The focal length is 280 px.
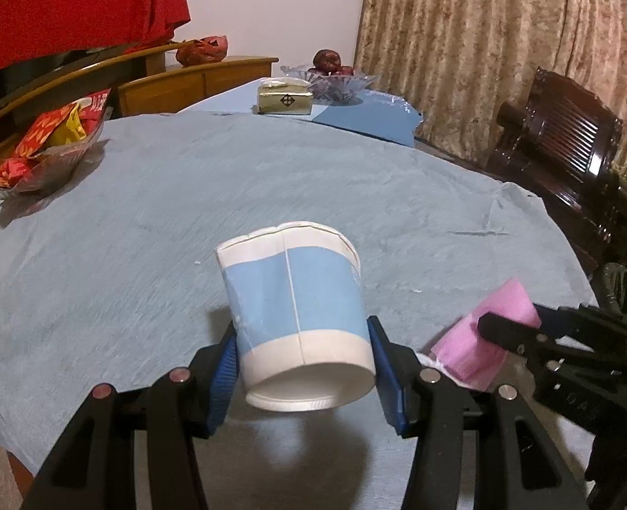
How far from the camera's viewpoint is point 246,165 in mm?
349

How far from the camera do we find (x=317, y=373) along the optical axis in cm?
8.3

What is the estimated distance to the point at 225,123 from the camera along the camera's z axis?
1.529 feet

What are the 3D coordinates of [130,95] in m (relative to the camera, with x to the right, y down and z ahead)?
(-0.730, -0.645, 0.790)

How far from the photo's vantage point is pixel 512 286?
0.15 m

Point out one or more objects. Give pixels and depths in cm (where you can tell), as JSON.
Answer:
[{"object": "blue-and-white paper cup", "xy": [295, 303], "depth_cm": 9.4}, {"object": "table", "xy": [214, 185], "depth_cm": 30.8}, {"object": "dark carved wooden chair", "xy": [564, 149]}, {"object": "beige tissue pack", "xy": [286, 100], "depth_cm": 51.6}]

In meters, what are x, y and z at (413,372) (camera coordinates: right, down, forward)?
(0.032, 0.037, 0.079)

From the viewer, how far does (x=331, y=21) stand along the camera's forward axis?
163.6 cm

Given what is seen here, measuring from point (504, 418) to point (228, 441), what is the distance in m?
0.14

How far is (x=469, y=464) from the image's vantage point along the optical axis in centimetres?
11.5

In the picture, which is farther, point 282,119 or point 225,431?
point 282,119

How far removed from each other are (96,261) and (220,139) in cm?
28.9

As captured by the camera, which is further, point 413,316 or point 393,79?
point 393,79

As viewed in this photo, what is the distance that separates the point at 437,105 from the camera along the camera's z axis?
5.947 feet

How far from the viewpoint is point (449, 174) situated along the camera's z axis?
0.39 meters

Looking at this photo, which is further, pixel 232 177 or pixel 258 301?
pixel 232 177

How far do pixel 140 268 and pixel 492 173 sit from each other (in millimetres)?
1409

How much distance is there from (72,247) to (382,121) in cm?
65.6
